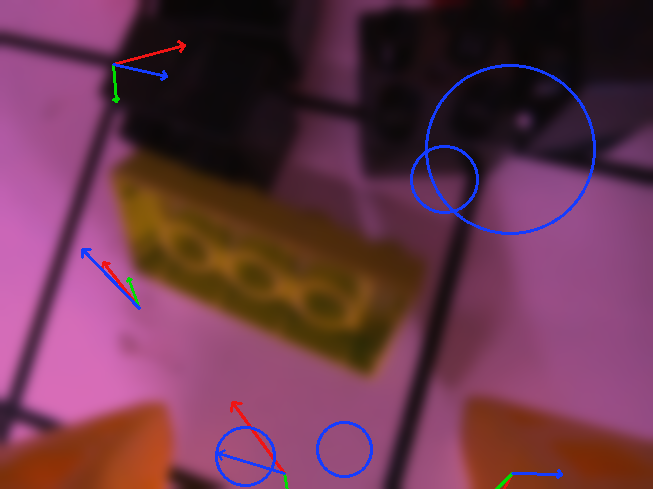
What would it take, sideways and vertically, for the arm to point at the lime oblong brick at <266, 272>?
You'd go 1.0 cm left and 2.9 cm up.

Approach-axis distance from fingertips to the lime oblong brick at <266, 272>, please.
1.5 cm.

